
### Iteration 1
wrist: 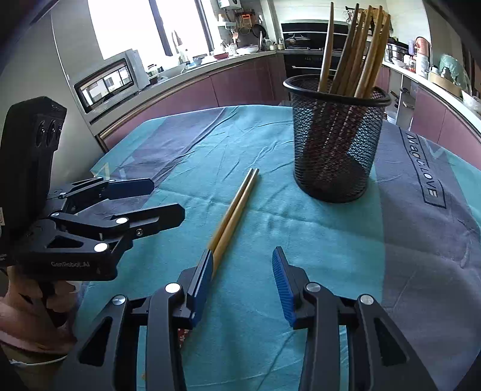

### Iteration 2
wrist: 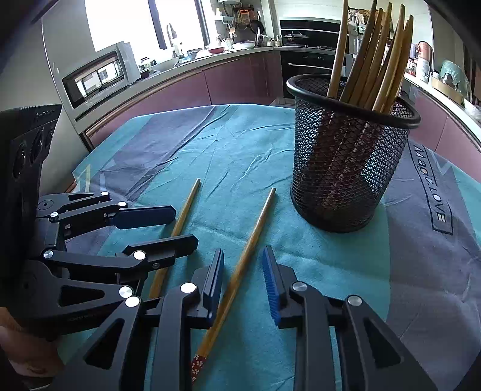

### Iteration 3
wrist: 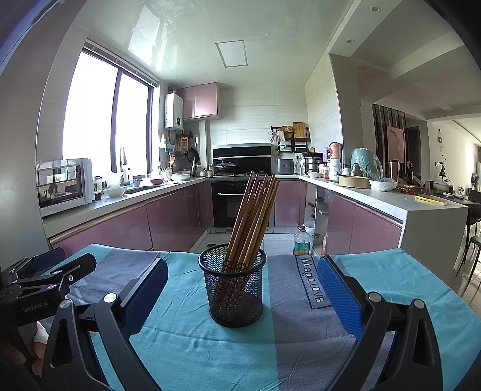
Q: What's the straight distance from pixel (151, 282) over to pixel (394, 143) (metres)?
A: Around 3.821m.
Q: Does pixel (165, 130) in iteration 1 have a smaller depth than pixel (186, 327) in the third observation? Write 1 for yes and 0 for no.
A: 0
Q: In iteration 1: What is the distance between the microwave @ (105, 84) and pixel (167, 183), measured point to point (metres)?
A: Around 0.796m.
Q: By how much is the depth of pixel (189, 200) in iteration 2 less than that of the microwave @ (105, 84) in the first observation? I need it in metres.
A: 0.345m.
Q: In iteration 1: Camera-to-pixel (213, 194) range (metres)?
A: Around 0.192m.
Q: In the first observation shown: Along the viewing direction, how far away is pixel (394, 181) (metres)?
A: Around 0.152m.
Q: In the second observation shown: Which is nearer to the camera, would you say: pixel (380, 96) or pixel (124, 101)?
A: Pixel (380, 96).
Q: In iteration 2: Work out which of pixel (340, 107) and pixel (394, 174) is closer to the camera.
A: Pixel (340, 107).
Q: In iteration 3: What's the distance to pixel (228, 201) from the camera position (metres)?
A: Around 2.423m.
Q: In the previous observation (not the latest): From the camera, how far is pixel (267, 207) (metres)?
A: Around 0.153m.
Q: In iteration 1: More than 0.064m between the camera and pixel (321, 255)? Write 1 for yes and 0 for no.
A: 1
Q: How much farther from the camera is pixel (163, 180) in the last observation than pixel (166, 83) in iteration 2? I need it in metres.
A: 1.129m.
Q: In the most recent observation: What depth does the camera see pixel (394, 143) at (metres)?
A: Around 2.359m.
